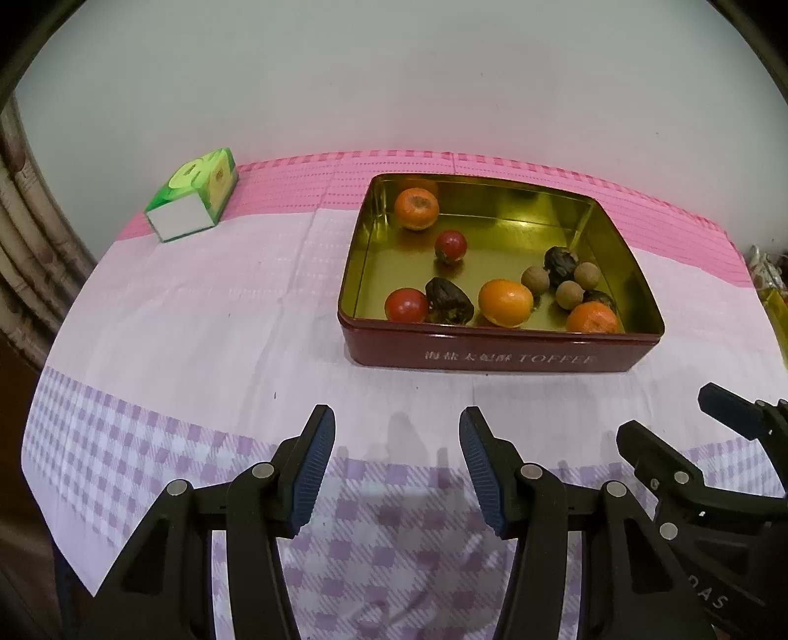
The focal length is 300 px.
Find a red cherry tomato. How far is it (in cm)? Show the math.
Pixel: (406, 305)
Endpoints: (384, 305), (428, 305)
Apparent span = 428 - 384 = 44 px
Actual span ≈ 2.9 cm
Distance from the camera = focal length × actual span / apparent span = 300 × 2.9 / 44 = 19.8 cm
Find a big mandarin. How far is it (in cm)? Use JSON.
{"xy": [505, 301], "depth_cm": 19.7}
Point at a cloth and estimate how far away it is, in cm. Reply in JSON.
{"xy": [195, 352], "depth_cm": 21.6}
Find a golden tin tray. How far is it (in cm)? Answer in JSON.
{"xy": [507, 221], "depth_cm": 28.9}
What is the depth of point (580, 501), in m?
0.06
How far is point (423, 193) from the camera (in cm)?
25.9
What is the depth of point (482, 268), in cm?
25.3
